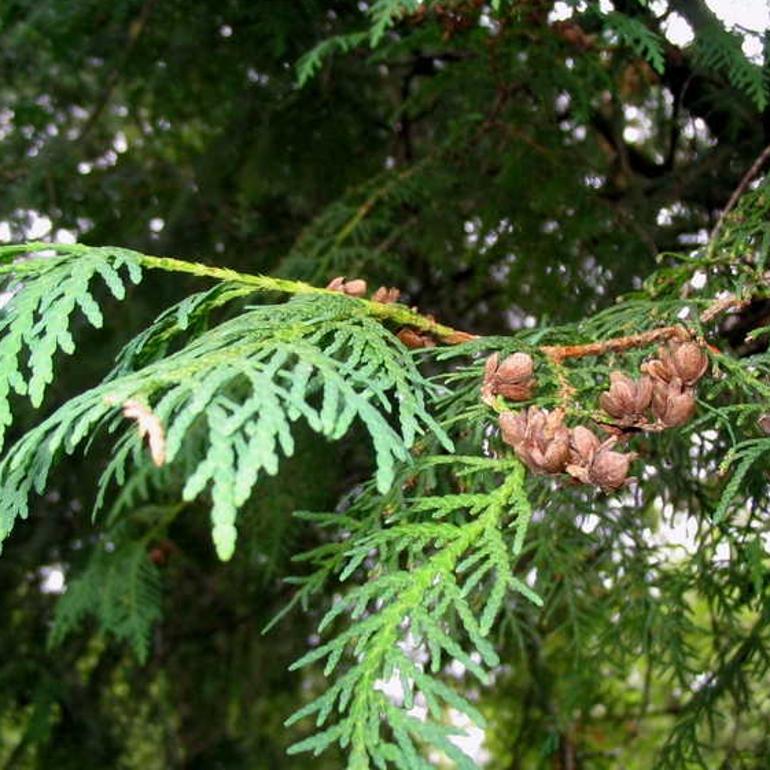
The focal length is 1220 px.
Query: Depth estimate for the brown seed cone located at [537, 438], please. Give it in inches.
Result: 7.0
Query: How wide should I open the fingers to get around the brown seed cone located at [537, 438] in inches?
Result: 0.4
